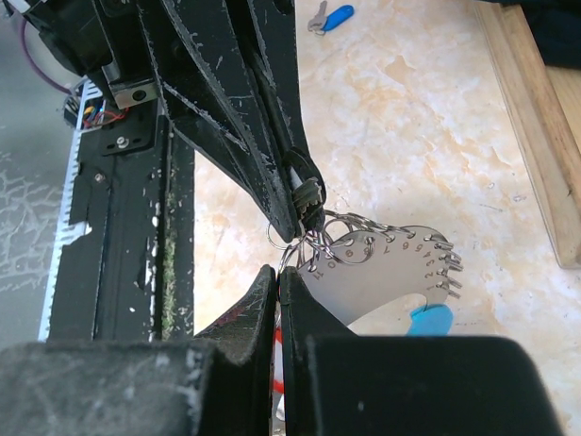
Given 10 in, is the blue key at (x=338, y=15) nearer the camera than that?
no
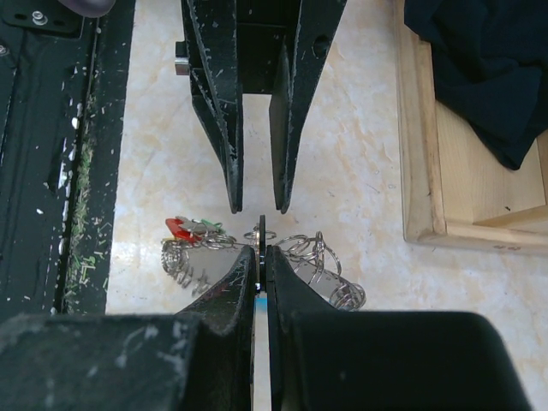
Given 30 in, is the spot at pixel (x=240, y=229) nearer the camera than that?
yes
